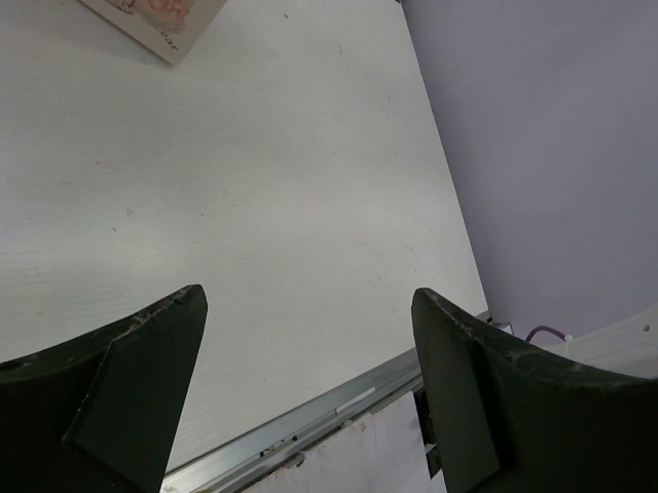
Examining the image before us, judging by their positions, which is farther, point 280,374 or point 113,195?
point 280,374

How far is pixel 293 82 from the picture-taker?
518 mm

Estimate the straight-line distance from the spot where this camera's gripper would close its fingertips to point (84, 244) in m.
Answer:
0.224

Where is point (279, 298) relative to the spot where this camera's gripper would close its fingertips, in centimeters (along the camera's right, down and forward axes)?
(-3.8, 3.3, 26.6)

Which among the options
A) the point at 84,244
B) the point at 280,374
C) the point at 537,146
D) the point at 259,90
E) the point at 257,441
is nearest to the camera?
the point at 84,244

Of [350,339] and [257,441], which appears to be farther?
[350,339]

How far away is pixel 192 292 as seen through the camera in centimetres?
13.9

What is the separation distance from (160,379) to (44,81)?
301mm

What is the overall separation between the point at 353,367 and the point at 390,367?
0.077m

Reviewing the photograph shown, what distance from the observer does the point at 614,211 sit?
68.5 cm

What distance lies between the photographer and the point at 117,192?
0.322m

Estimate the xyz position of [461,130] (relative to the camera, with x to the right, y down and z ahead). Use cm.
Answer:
(29.3, -25.0, 84.2)

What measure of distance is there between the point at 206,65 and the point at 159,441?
0.403 metres

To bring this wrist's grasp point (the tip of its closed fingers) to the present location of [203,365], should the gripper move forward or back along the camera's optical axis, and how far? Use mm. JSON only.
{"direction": "forward", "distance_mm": 189}

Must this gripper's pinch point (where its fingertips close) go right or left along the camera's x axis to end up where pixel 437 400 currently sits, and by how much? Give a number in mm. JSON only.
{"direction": "right", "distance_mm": 39}

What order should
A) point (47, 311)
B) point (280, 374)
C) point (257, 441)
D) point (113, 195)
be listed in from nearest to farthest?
point (47, 311), point (113, 195), point (257, 441), point (280, 374)

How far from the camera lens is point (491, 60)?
791 millimetres

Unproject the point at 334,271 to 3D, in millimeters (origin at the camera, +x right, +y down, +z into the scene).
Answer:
(16, 26, 486)

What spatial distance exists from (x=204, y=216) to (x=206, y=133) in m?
0.088

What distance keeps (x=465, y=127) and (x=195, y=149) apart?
0.634 m

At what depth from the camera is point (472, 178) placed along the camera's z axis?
0.835 m

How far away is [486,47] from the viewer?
0.795 metres

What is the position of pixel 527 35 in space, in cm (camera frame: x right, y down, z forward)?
(38.6, -40.2, 74.6)

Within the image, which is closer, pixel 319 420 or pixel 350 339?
pixel 319 420

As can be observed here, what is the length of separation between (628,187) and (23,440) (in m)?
0.838

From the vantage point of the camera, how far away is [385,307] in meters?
0.542

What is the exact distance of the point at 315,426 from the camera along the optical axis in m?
0.428
